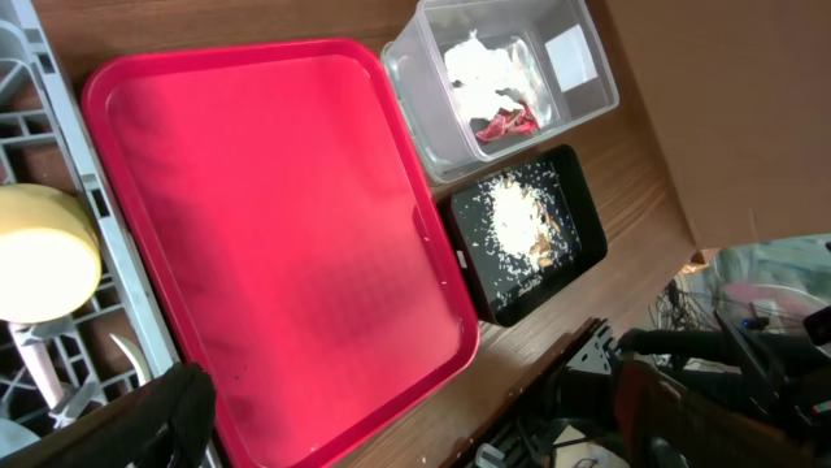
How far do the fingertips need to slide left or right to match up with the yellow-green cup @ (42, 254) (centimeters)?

left by 21 cm

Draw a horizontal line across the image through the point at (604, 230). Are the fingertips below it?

yes

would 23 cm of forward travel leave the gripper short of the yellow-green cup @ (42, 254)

no

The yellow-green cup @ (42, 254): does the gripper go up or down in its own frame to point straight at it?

down

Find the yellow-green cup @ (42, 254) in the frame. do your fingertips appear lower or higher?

lower

